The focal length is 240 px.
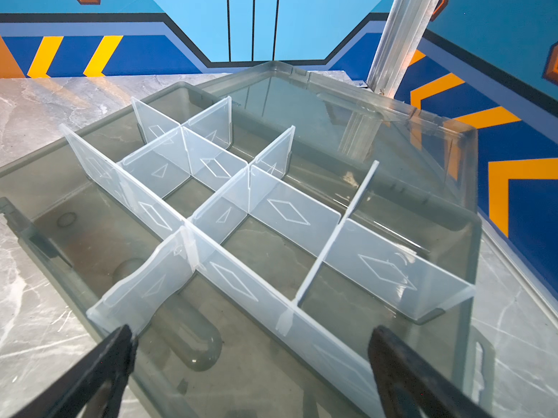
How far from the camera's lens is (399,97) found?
17.28 inches

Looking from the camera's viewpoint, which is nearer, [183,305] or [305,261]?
[183,305]

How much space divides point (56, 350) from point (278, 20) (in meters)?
0.438

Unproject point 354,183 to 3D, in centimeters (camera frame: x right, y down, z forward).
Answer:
(6.3, -2.1, 21.6)

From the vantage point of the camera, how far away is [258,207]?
7.86 inches

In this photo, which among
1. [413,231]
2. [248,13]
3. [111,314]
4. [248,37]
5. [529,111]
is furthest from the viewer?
[248,37]

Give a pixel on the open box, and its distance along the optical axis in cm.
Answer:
(10, 178), 15.9 cm

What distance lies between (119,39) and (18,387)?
0.399 m

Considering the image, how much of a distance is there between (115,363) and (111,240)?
0.131 metres

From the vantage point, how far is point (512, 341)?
0.183 metres

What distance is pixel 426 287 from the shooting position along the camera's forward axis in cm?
15.2

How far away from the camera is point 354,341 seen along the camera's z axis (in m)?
0.163

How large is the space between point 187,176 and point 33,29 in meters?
0.333

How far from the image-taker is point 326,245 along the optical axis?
0.138 metres

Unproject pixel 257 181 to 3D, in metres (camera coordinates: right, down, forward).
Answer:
(-0.017, -0.019, 0.177)

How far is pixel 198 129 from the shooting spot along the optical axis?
0.210 metres

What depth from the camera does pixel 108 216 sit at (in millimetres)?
192

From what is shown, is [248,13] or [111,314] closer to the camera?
[111,314]
